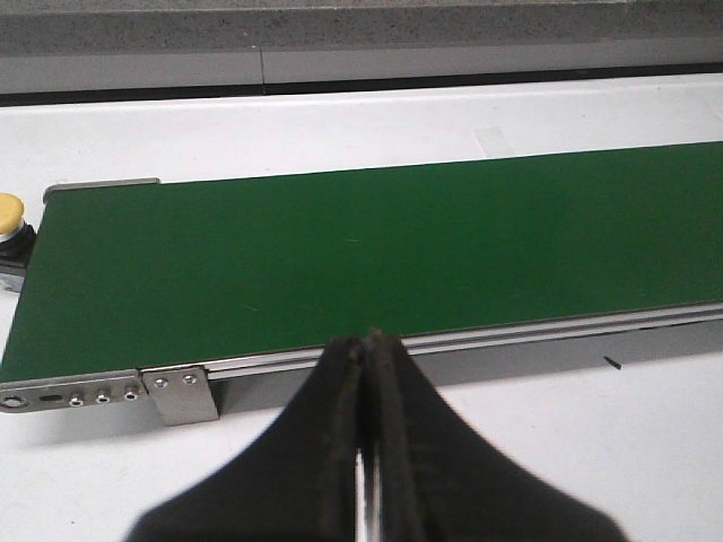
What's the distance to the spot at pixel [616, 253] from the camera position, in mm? 386 mm, roughly.
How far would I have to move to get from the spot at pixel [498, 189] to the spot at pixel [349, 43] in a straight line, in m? ~0.244 m
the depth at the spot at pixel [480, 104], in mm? The depth is 615 mm.
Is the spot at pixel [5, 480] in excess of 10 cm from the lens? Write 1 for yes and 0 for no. 1
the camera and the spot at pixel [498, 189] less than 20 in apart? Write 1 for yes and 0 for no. 1
